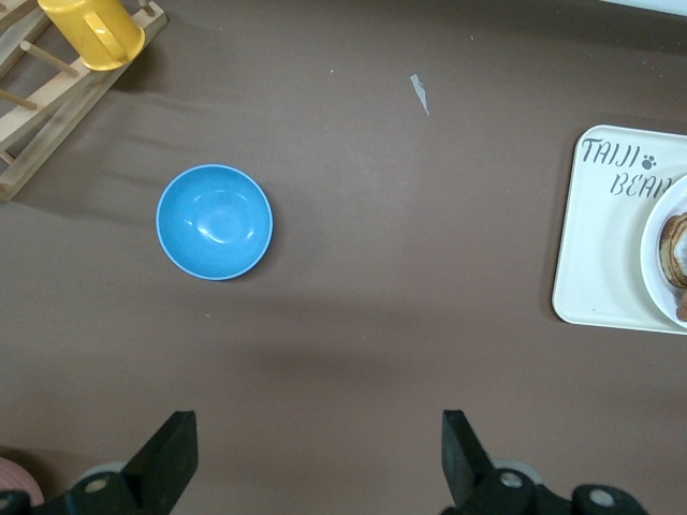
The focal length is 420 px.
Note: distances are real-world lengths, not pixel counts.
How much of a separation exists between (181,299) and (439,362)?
1.154 ft

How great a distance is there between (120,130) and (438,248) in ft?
1.413

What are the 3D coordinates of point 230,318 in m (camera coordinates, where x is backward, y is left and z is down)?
(-0.544, 0.153, 0.073)

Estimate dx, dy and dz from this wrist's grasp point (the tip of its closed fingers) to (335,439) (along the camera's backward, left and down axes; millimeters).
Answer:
(-401, 6, 179)

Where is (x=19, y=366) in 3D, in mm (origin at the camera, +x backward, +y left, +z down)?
(-537, 427, 136)

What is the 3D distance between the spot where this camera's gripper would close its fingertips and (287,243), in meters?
0.390

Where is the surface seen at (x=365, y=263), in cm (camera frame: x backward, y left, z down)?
(-54.6, -2.4, 0.1)

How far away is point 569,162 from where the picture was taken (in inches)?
21.52

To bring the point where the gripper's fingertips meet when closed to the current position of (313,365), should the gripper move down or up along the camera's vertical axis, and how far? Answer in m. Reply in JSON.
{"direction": "down", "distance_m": 0.075}

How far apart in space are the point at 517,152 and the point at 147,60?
1.585ft

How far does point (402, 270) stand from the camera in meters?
0.549

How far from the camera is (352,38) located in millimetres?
518

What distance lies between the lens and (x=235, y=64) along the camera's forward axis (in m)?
0.515

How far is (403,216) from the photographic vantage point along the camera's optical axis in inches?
21.36

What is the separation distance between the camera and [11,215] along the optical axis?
20.45 inches

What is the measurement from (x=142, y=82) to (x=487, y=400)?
0.614 m

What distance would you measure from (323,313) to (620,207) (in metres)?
0.424

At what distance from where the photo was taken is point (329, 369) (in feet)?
1.826

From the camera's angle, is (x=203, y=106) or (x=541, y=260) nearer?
(x=203, y=106)

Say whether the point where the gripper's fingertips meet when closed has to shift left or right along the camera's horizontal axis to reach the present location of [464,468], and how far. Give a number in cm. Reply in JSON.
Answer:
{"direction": "right", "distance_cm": 4.4}

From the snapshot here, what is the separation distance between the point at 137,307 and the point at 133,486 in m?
0.477

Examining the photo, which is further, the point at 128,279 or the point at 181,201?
the point at 128,279

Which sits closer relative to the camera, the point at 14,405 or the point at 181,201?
the point at 181,201

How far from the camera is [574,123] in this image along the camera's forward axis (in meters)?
0.542

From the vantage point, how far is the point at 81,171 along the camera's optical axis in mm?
518
